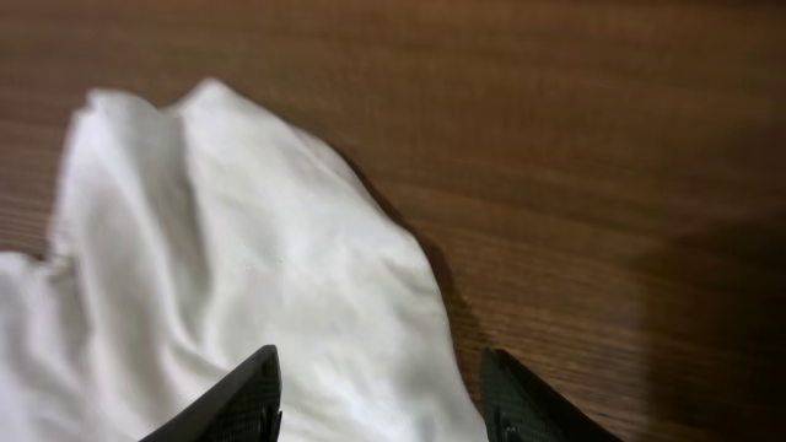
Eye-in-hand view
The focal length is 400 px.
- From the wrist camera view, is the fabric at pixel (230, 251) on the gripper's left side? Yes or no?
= Yes
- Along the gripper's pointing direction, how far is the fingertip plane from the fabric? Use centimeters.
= 7.5
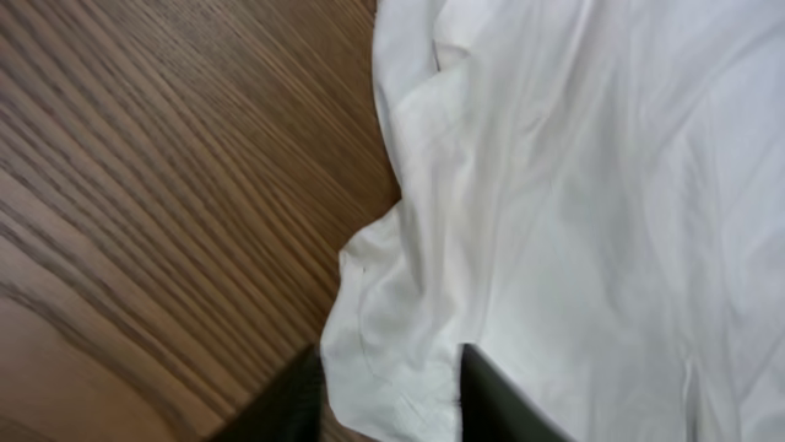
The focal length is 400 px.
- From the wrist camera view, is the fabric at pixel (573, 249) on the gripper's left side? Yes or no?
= No
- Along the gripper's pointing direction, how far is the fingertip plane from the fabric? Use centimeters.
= 14.7
